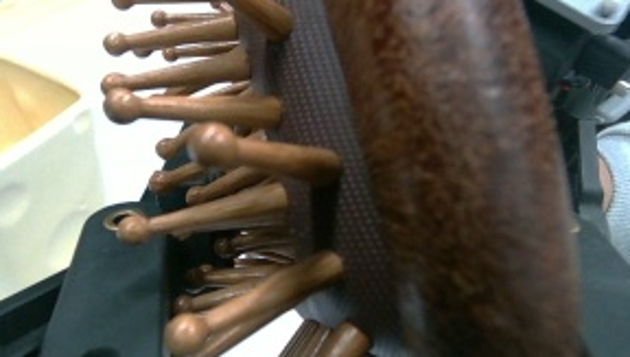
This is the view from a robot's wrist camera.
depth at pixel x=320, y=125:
6 cm.
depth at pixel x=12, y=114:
24 cm.
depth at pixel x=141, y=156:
34 cm.
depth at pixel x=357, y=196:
6 cm.
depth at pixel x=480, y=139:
4 cm.
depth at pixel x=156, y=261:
7 cm.
